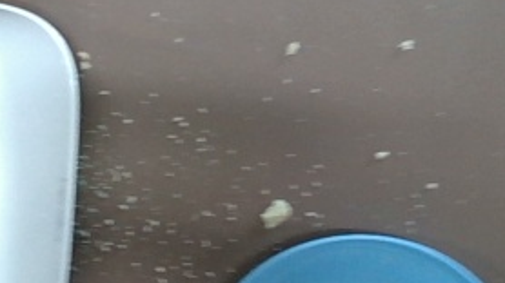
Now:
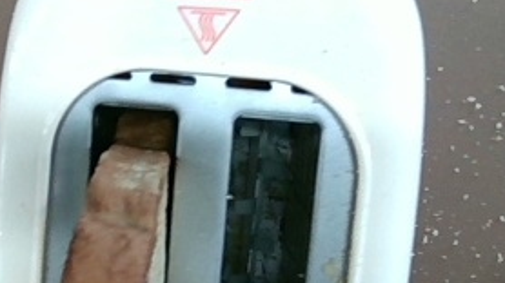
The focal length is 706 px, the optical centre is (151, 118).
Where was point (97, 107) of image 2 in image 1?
out of view
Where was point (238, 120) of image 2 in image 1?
out of view
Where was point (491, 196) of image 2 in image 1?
[196, 195]
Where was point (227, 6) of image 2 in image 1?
out of view
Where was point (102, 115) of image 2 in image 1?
out of view
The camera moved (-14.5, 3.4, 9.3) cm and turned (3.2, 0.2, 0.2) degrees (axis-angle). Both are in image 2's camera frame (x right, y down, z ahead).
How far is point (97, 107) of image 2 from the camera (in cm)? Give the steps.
Match in image 1: out of view, so can't triangulate
Depth ~ 20.8 cm
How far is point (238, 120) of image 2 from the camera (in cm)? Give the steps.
Match in image 1: out of view, so can't triangulate
Depth ~ 21.0 cm
